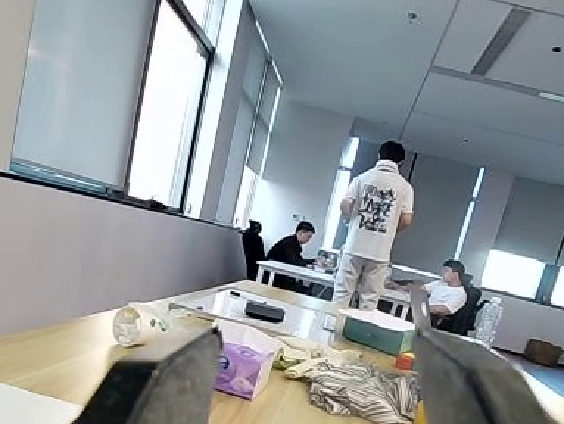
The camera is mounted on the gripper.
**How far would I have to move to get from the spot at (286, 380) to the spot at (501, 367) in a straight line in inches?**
~26 inches

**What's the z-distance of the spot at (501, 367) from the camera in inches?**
I'd estimate 3 inches.

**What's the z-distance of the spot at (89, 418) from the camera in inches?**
It's roughly 2 inches from the lens.

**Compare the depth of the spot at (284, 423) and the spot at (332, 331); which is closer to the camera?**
The spot at (284, 423) is the nearer one.

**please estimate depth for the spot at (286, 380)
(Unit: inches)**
Its depth is about 27 inches.

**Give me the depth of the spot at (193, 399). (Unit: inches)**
I'd say 3 inches.

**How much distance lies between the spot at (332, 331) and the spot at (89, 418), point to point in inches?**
approx 42 inches

